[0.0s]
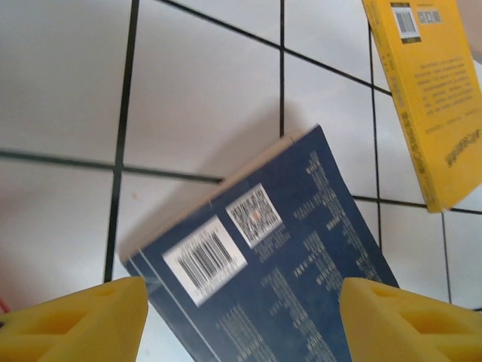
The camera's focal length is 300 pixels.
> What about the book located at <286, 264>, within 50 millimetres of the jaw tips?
no
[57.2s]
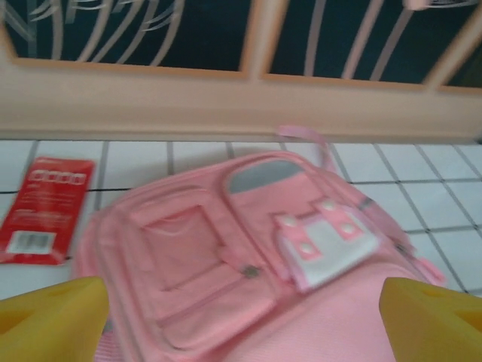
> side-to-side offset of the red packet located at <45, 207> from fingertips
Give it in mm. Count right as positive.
-252
